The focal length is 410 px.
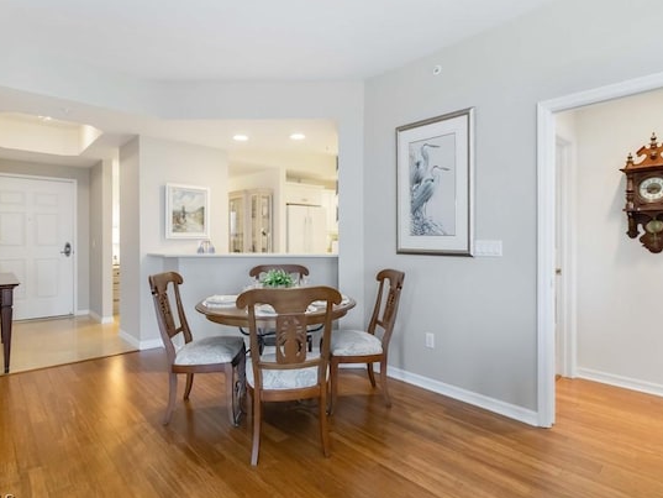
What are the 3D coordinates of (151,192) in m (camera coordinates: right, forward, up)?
(-1.98, 4.47, 0.62)

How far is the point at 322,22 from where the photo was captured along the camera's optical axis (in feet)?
9.05

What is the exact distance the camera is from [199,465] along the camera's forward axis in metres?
2.12

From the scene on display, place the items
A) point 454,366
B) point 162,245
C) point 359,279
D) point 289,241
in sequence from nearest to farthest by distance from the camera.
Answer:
point 454,366, point 359,279, point 162,245, point 289,241

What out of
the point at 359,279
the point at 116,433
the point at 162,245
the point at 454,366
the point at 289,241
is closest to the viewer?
the point at 116,433

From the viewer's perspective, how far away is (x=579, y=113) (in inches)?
139

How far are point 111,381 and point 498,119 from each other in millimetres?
3599

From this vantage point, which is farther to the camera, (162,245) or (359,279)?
(162,245)

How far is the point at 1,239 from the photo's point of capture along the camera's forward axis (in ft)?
18.2

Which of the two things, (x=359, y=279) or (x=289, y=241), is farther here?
(x=289, y=241)

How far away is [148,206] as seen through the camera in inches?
175

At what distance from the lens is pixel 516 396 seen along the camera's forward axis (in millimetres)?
2730

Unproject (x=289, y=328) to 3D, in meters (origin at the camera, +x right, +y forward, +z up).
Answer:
(-0.22, 2.17, -0.42)

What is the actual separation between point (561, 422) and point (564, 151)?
7.15 feet

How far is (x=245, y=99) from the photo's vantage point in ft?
12.6

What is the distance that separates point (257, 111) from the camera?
3.82 metres

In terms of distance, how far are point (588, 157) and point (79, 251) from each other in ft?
21.9

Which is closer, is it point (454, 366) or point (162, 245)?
point (454, 366)

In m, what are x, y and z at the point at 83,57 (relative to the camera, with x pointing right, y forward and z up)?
(-1.99, 3.27, 1.53)

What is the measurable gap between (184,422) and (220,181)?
3.17 meters

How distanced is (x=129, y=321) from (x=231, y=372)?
273cm

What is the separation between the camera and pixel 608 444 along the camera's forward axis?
2.38 metres

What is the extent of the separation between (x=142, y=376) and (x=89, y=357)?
3.03ft
